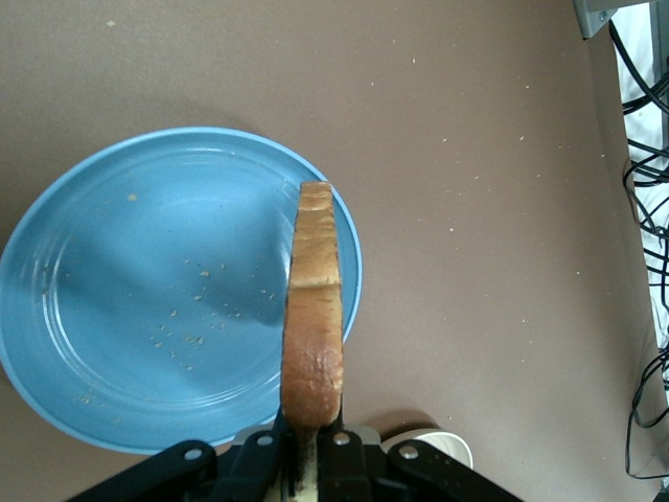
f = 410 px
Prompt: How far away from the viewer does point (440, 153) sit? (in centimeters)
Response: 31.6 centimeters

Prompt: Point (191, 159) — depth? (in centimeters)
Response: 21.4 centimeters

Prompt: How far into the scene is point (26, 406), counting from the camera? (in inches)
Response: 8.9 inches

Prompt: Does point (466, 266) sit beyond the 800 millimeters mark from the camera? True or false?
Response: False

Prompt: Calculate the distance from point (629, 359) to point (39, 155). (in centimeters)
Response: 77.8 centimeters

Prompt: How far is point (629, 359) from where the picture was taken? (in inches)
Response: 25.0 inches

